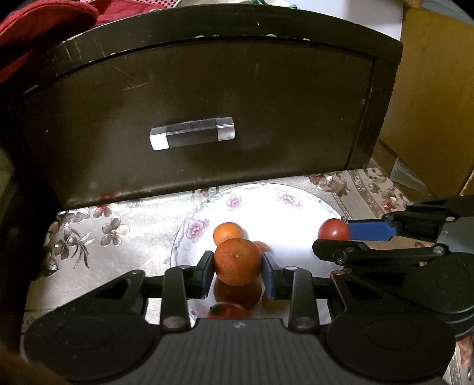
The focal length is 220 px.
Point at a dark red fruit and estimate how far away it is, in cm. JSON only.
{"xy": [237, 291], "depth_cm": 16.2}
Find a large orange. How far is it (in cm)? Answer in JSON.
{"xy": [237, 261], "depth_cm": 13.3}
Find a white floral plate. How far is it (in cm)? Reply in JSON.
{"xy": [296, 198], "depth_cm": 24.5}
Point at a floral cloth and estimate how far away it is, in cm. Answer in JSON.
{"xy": [118, 231], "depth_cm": 24.4}
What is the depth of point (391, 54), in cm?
17.6
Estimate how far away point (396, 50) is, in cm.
17.0
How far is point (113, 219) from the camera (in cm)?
25.4
